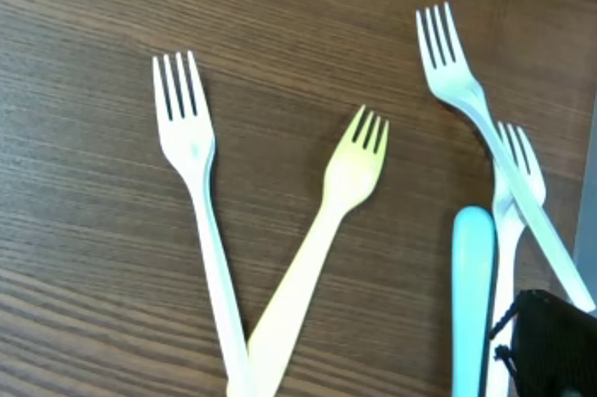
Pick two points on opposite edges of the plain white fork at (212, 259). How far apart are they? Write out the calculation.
Physical size: about 15.0 cm
Endpoints: (175, 82), (241, 392)
Apparent size = sqrt((241 - 175)^2 + (392 - 82)^2) = 317 px
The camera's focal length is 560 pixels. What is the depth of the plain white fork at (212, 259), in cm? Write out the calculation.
Distance from the camera = focal length * physical size / apparent size = 560 * 15.0 / 317 = 26.5 cm
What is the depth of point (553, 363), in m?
0.083
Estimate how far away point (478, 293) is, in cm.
27.0
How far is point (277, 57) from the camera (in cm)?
29.5
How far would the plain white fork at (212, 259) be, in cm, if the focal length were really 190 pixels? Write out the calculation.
Distance from the camera = focal length * physical size / apparent size = 190 * 15.0 / 317 = 9.0 cm
